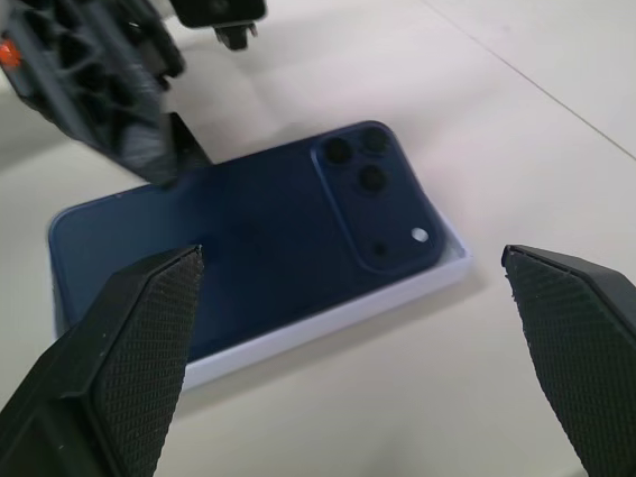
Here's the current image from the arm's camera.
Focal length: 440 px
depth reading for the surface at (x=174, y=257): 0.087 metres
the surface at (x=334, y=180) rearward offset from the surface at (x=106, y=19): 0.071 metres
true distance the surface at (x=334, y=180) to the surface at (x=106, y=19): 0.111 metres
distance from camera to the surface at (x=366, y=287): 0.190 metres
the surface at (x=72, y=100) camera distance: 0.127 metres
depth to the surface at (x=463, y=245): 0.210 metres
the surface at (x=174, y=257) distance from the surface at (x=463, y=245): 0.156 metres
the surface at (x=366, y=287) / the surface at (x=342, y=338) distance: 0.024 metres
